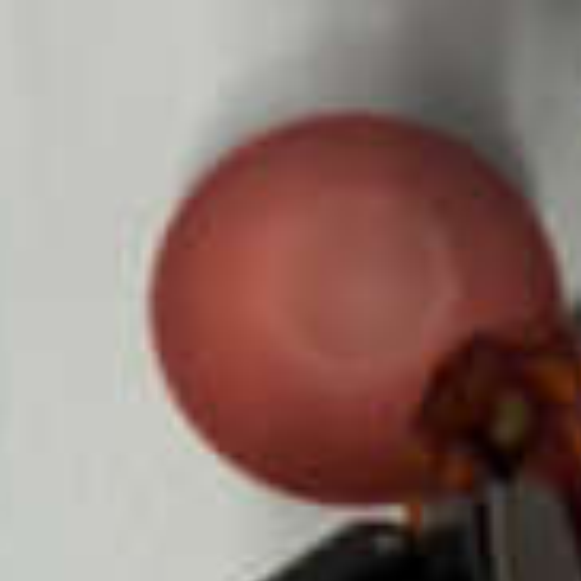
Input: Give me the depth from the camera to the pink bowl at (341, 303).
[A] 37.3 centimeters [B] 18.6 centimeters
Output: [A]
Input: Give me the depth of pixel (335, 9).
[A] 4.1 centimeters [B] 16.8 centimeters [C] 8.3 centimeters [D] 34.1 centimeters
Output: [D]
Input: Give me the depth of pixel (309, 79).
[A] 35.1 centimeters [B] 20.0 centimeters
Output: [A]
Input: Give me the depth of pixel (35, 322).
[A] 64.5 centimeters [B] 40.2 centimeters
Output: [B]
